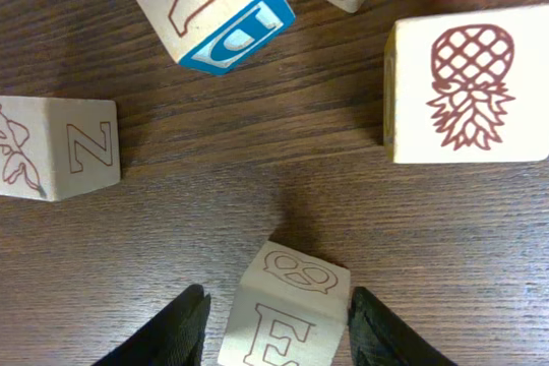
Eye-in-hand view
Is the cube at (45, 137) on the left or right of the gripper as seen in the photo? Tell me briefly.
Left for the cube at (45, 137).
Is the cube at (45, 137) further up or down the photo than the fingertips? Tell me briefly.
In the photo, the cube at (45, 137) appears further up.
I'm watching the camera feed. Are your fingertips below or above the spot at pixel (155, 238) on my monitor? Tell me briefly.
In the image, the fingertips are below the spot at pixel (155, 238).
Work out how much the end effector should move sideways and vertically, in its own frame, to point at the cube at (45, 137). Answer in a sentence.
Go 6.6 cm to the left and 4.4 cm up.
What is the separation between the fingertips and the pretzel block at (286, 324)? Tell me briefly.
roughly 0.9 cm
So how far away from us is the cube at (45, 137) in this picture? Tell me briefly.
About 9.4 cm.
